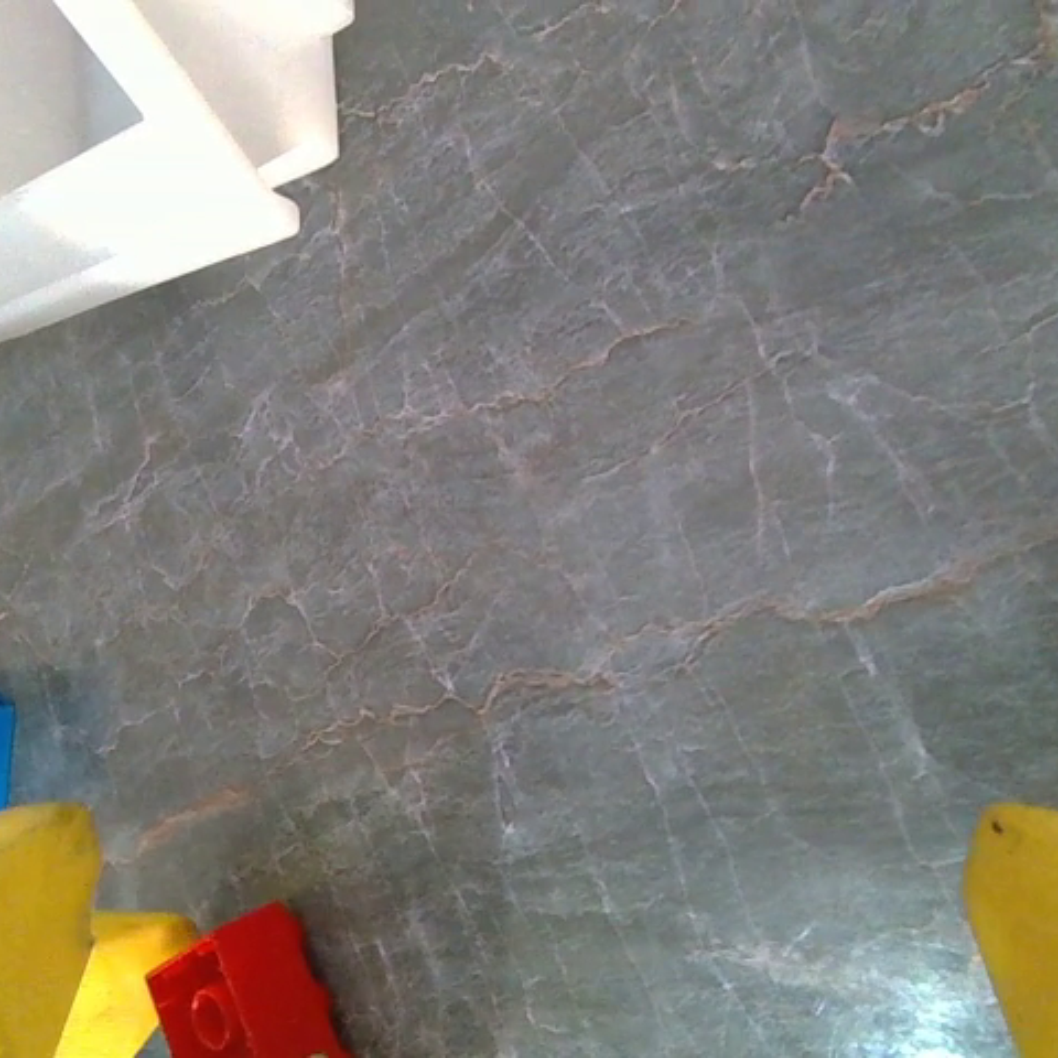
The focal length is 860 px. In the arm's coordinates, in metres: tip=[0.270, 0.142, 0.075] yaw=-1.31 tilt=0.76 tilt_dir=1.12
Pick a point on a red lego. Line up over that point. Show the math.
Red lego: at (241, 997)
Going straight down, the gripper lands at: (746, 739)
Offset right in the picture: about -0.103 m
Offset up in the picture: about -0.064 m
Picture right, in the arm's axes = (cos(yaw), sin(yaw)) = (cos(-1.31), sin(-1.31)) = (0.258, -0.966)
Picture up, in the arm's axes = (-sin(yaw), cos(yaw)) = (0.966, 0.258)
Move = offset right * picture right + offset up * picture up = -0.103 * (0.258, -0.966) + (-0.064) * (0.966, 0.258) = (-0.088, 0.083) m
Target = tip + move = (0.270, 0.142) + (-0.088, 0.083) = (0.182, 0.225) m
Distance to move = sqrt((-0.088)^2 + 0.083^2) = 0.121 m
Lined up before the move (within 0.02 m)? 0.121 >= 0.02, so no
